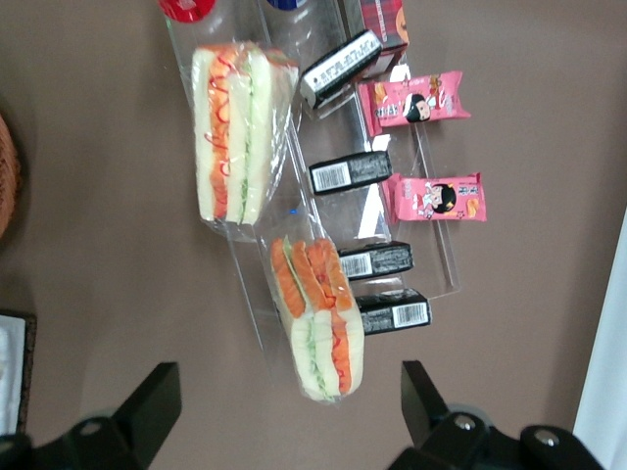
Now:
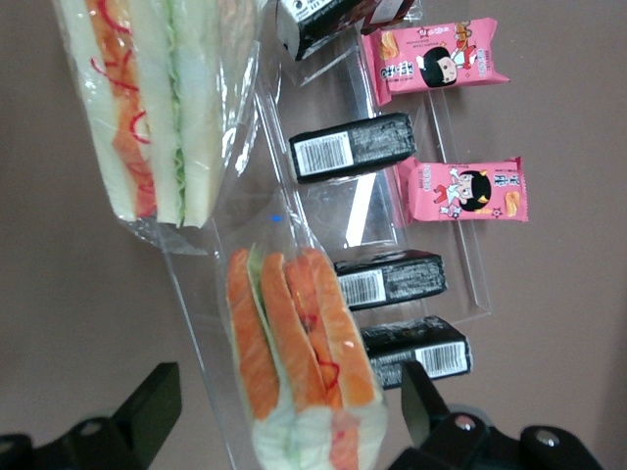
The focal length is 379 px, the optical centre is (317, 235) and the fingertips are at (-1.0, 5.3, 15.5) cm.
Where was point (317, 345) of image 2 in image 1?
[325, 288]
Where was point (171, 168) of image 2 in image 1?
[239, 189]
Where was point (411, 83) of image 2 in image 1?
[396, 120]
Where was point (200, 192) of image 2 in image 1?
[255, 204]
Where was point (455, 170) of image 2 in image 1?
[428, 183]
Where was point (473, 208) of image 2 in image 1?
[442, 211]
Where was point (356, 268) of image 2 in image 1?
[352, 252]
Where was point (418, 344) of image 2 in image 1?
[395, 304]
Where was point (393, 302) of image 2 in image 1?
[377, 275]
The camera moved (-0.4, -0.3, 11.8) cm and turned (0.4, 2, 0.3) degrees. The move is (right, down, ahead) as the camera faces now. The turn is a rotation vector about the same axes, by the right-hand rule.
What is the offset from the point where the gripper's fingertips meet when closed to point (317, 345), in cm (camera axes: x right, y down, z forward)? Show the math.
In image 1: (325, 288)
Lens distortion: small
Corrected for the turn = (325, 288) rotated by (-0.4, -2, -0.3) degrees = (312, 291)
Shift in y = 291 - 345 = -54 px
Pixels from centre = 291 - 235 = 56 px
Depth = (focal length * move down - pixels from centre * move ahead) / shift = (379 * (-0.3) - 56 * 11.8) / (-54) = (-113.7 - 660.8) / (-54) = -774.5 / (-54) = 14.3 cm
Right of the camera = (x - centre x) * depth / focal length = (317 - 317) * 14.3 / 379 = 0.0 cm
Down from the camera = (y - centre y) * depth / focal length = (345 - 235) * 14.3 / 379 = 4.2 cm
From the fingertips = (right, down, depth) - fingertips = (0.0, 4.2, 14.3) - (-1.0, 5.3, 15.5) = (1.0, -1.1, -1.2) cm
Is that point where the fingertips would close? maybe
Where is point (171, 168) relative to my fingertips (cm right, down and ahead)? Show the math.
In image 1: (239, 189)
Lens distortion: small
Corrected for the turn = (239, 189) rotated by (-0.4, -2, -0.3) degrees = (225, 192)
Shift in x = 225 - 171 = 54 px
Pixels from centre = 225 - 317 = -92 px
Depth = (focal length * move right - pixels from centre * move ahead) / shift = (379 * (-0.4) - (-92) * 11.8) / 54 = (-151.6 - (-1085.6)) / 54 = 934 / 54 = 17.3 cm
Right of the camera = (x - centre x) * depth / focal length = (171 - 317) * 17.3 / 379 = -6.7 cm
Down from the camera = (y - centre y) * depth / focal length = (168 - 235) * 17.3 / 379 = -3.1 cm
From the fingertips = (right, down, depth) - fingertips = (-6.7, -3.1, 17.3) - (-1.0, 5.3, 15.5) = (-5.7, -8.4, 1.8) cm
Is that point where the fingertips would close? no
